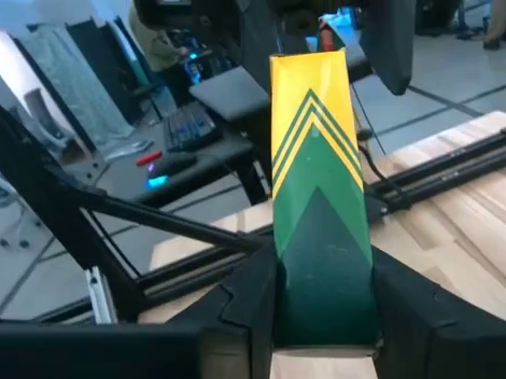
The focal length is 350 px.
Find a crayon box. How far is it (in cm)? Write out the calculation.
Position in the image: (317, 184)
Endpoints: (272, 201), (364, 198)
Apparent span = sqrt((364 - 272)**2 + (201 - 198)**2) = 92 px
Actual span ~ 2.5 cm
Depth = focal length * actual span / apparent span = 350 * 2.5 / 92 = 9.5 cm
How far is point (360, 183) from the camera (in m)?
0.10
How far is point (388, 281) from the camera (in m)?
0.08
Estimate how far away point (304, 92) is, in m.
0.11
